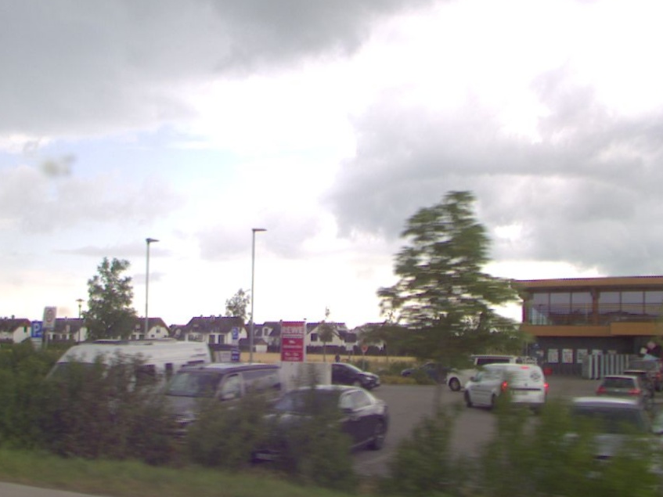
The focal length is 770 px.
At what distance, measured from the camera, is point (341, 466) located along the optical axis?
11242 millimetres

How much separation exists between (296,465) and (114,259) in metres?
34.0

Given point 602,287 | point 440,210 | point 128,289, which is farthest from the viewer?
point 602,287

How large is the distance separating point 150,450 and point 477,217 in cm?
747

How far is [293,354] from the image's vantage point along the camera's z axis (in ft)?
130

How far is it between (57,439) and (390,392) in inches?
1111

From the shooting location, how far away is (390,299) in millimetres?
12663

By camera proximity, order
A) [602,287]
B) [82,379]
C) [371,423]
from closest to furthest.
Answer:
[82,379] < [371,423] < [602,287]

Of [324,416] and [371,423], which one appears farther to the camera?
[371,423]

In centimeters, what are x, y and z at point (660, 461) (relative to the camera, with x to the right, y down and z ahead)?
(435, 275, 1059)

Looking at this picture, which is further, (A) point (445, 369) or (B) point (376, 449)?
(B) point (376, 449)

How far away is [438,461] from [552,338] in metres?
63.3

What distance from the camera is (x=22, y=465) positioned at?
9.34 m

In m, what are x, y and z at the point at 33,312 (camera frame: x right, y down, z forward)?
(-10.63, 2.18, 26.33)

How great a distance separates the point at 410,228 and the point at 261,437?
3.97 meters

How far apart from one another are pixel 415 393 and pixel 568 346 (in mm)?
34273

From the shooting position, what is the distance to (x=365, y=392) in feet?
131

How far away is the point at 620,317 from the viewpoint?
227 feet

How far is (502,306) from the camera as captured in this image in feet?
40.3

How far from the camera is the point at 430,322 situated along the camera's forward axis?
12945 millimetres

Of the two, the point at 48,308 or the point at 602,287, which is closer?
the point at 48,308

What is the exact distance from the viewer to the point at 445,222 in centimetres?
1287

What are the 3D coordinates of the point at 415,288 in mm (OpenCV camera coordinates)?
(1243, 590, 11851)
